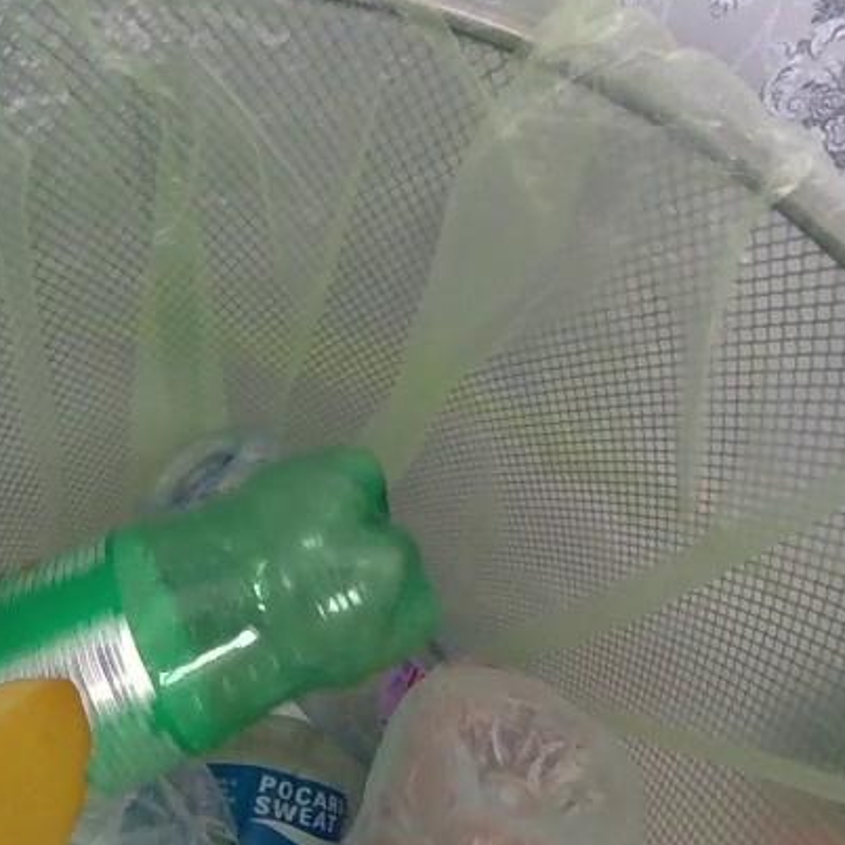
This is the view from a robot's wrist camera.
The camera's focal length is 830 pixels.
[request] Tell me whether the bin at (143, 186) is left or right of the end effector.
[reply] Left
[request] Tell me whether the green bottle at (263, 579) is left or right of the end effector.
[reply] Left
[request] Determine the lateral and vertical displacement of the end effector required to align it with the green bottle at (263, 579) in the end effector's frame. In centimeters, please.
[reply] 4.2 cm to the left / 2.8 cm down
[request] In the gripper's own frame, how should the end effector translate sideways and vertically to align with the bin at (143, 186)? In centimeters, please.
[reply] 7.6 cm to the left / 3.8 cm up
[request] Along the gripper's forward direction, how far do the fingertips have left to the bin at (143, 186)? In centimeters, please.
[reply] 11.9 cm
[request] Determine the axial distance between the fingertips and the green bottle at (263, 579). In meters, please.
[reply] 0.063 m
